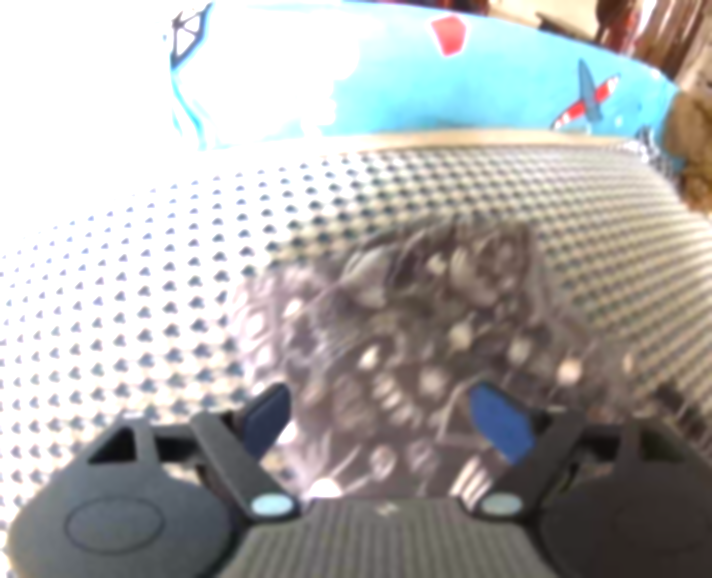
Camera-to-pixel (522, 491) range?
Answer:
5.8 cm.
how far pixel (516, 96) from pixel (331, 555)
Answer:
61.2 cm.
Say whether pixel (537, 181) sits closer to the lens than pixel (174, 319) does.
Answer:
No.
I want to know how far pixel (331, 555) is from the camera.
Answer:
4.8 cm.
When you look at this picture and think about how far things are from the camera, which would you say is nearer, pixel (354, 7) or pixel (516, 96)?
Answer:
Pixel (354, 7).
